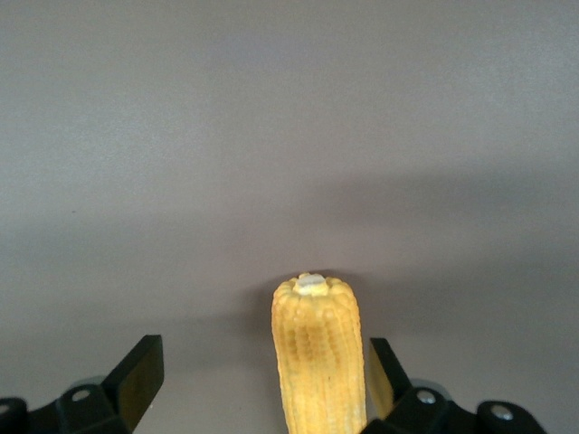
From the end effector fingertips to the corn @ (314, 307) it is 3.5 centimeters.
